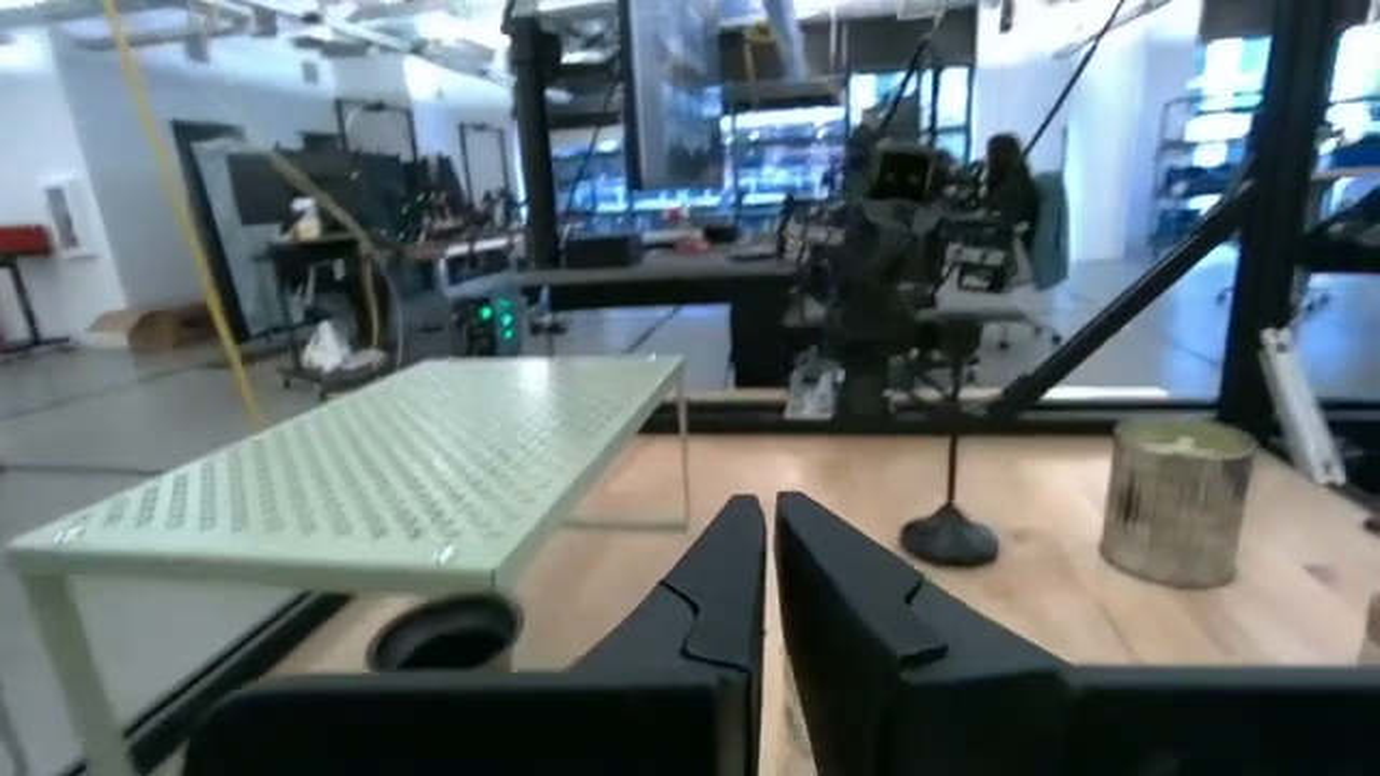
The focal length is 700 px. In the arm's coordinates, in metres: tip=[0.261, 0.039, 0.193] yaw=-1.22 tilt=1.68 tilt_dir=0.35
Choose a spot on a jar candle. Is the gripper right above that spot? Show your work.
Jar candle: at (1180, 501)
Spot straight below the gripper: below the picture
Offset right in the picture ≈ 0.279 m
Offset up in the picture ≈ 0.299 m
Picture right, in the arm's axes = (cos(yaw), sin(yaw)) = (cos(-1.22), sin(-1.22)) = (0.344, -0.939)
Picture up, in the arm's axes = (-sin(yaw), cos(yaw)) = (0.939, 0.344)
Move = offset right × picture right + offset up × picture up = 0.279 × (0.344, -0.939) + 0.299 × (0.939, 0.344) = (0.377, -0.159) m
Goal = tip + move = (0.261, 0.039) + (0.377, -0.159) = (0.638, -0.120) m
Distance to move = √(0.377² + (-0.159)²) = 0.409 m
Lined up (within 0.02 m)? 0.409 ≥ 0.02, so no
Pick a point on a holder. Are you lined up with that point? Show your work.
Holder: at (947, 518)
Spot straight below the gripper: below the picture
Offset right in the picture ≈ 0.159 m
Offset up in the picture ≈ 0.369 m
Picture right, in the arm's axes = (cos(yaw), sin(yaw)) = (cos(-1.22), sin(-1.22)) = (0.344, -0.939)
Picture up, in the arm's axes = (-sin(yaw), cos(yaw)) = (0.939, 0.344)
Move = offset right × picture right + offset up × picture up = 0.159 × (0.344, -0.939) + 0.369 × (0.939, 0.344) = (0.401, -0.022) m
Goal = tip + move = (0.261, 0.039) + (0.401, -0.022) = (0.662, 0.017) m
Distance to move = √(0.401² + (-0.022)²) = 0.402 m
Lined up (within 0.02 m)? 0.402 ≥ 0.02, so no
